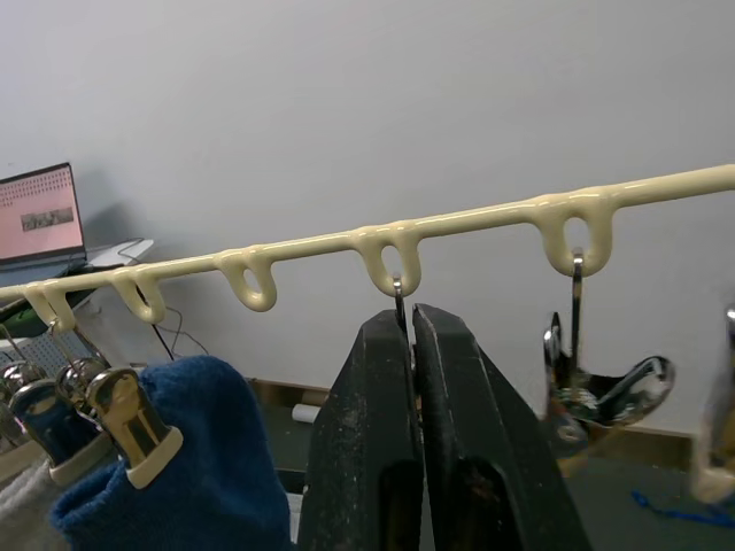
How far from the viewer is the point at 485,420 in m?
0.06

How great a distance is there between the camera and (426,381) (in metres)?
0.08

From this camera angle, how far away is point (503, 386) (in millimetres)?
71

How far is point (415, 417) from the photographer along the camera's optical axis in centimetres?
6.5

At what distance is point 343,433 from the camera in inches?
2.53

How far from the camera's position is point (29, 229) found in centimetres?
106.6

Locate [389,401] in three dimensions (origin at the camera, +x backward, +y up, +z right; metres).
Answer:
(-0.067, -0.019, 0.003)

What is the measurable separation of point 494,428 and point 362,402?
1.9 cm

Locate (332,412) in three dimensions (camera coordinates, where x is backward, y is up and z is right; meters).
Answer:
(-0.070, -0.022, -0.006)

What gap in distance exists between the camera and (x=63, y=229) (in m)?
1.02

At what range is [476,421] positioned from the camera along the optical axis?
6.3 centimetres
